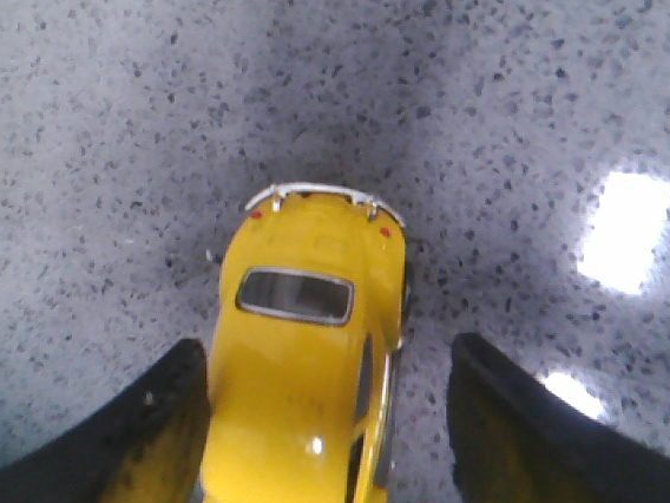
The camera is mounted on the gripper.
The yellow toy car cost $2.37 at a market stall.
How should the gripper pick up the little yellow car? Grip it gently by its two sides, taking care not to scratch the paint or bend the bumper.
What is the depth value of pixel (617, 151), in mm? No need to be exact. around 136 mm
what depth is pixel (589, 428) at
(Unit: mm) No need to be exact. around 80 mm
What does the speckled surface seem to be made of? It seems to be made of polished stone or terrazzo.
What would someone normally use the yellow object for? It looks like a toy car, normally used for play or display.
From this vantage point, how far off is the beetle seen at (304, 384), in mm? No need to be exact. around 120 mm
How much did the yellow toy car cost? $2.37
